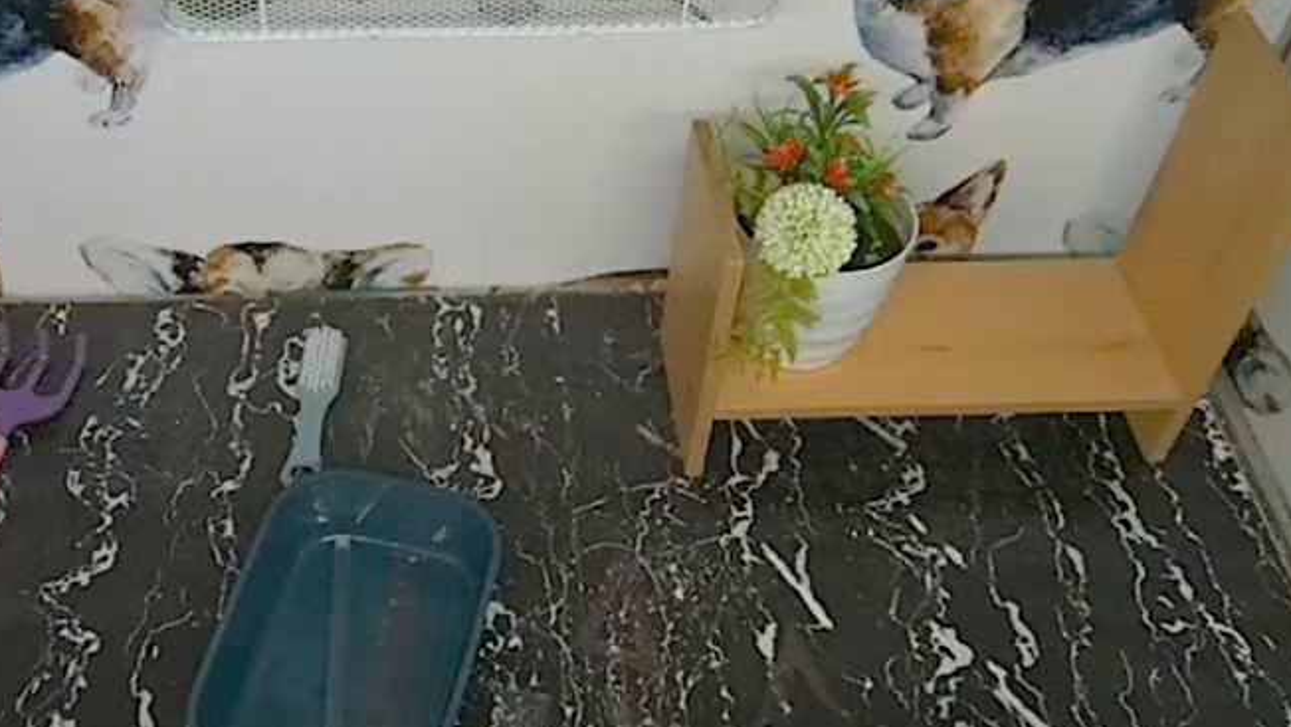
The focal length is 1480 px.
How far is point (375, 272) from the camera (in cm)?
127.1
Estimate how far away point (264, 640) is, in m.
1.015
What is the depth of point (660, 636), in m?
1.034
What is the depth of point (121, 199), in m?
1.184
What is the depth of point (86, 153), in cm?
115.6
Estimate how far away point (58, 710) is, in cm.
99.6
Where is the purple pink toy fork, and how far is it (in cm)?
(12, 403), 117.5 cm
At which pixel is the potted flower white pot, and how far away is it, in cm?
(824, 207), 96.1 cm
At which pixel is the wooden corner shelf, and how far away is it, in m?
(1240, 165), 0.958 m
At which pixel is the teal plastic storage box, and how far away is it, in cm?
(347, 632), 102.9 cm
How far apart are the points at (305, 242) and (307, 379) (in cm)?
14.0
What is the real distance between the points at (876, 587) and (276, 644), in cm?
42.8
